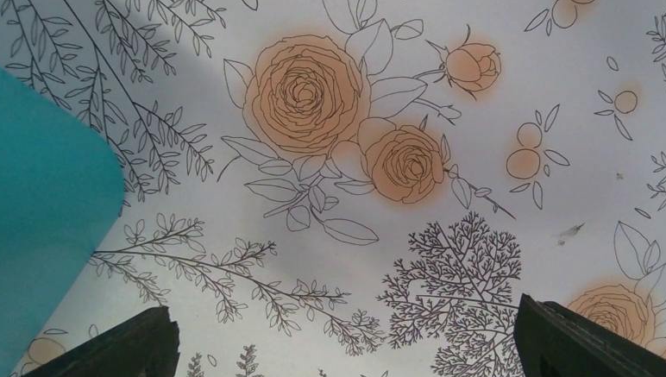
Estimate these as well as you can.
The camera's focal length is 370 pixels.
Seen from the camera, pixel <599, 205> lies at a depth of 133 mm.
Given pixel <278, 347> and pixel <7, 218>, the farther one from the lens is pixel <278, 347>.
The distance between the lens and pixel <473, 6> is 121 mm.
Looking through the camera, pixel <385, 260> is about 134 mm away.
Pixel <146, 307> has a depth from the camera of 134 mm.
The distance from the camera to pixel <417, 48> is 123 mm.
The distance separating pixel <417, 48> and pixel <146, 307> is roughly 131 mm.
